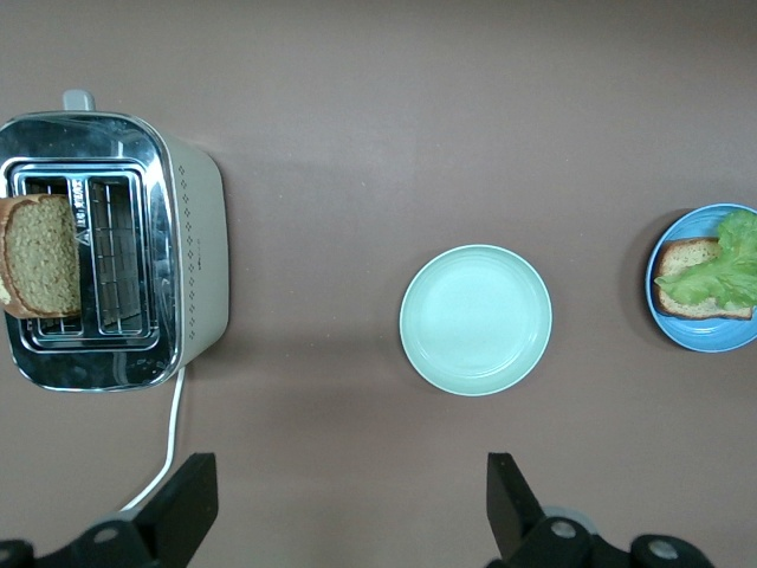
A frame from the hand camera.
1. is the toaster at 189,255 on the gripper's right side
no
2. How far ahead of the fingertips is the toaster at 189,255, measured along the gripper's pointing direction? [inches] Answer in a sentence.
Along the gripper's pointing direction, the toaster at 189,255 lies ahead of the fingertips by 11.0 inches.
